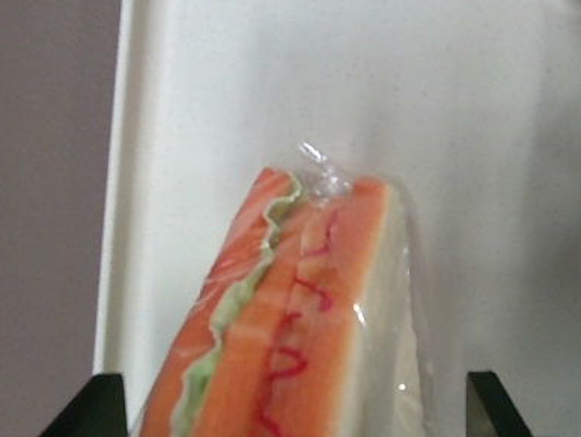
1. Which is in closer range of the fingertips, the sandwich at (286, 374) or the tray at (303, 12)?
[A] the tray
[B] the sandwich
[B] the sandwich
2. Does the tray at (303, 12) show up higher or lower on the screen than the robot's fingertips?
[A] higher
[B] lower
[A] higher
